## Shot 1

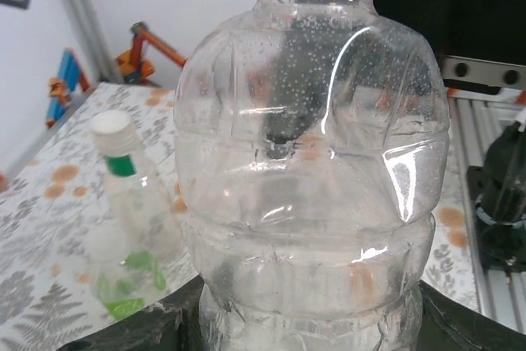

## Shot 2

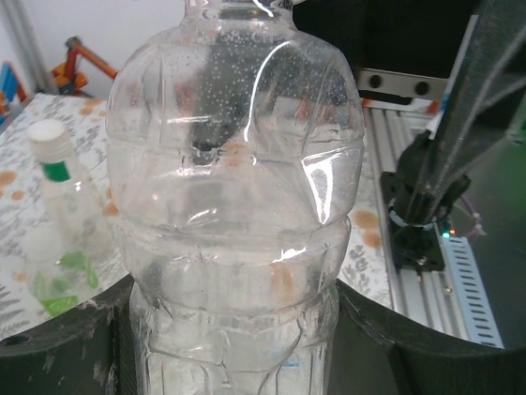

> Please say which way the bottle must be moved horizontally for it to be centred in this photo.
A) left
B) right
B
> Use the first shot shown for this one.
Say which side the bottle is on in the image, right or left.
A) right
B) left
B
